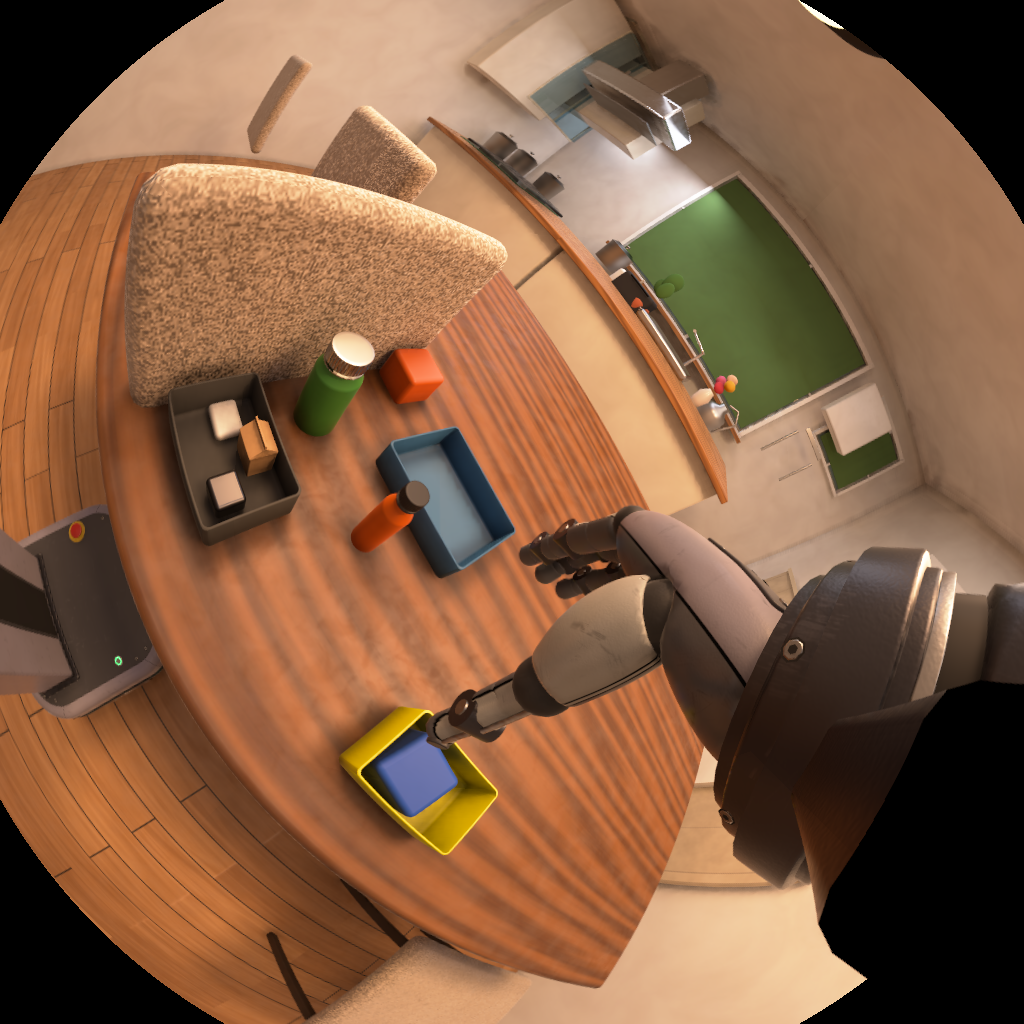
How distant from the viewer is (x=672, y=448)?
1829mm

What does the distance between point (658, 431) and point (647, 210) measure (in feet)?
9.051

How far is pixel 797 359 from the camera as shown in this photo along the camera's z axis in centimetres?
226.6

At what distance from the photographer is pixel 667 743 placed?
687 mm

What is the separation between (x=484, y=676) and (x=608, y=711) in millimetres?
308

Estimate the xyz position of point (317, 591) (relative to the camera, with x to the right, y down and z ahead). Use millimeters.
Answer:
(-203, 83, 326)

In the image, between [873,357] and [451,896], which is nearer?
[451,896]

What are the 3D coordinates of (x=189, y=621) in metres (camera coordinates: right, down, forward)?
(-0.293, 0.100, 0.216)

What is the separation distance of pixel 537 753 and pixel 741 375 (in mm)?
3440

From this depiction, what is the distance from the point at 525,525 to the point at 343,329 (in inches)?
16.62

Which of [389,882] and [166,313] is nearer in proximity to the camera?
[166,313]

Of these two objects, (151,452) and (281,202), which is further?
(151,452)

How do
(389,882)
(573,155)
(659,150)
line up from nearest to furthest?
(389,882), (659,150), (573,155)

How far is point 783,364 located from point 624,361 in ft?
6.520

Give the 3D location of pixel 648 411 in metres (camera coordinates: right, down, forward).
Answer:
(0.767, -0.565, 1.834)

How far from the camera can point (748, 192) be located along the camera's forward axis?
5.959 ft

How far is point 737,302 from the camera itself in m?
2.393

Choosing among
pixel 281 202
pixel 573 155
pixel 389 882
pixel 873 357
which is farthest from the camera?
pixel 573 155

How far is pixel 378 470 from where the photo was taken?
0.438 metres

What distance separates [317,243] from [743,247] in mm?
3736

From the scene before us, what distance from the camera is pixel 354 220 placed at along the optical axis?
218 millimetres

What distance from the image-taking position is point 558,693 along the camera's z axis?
8.0 cm

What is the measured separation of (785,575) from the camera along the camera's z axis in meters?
2.444
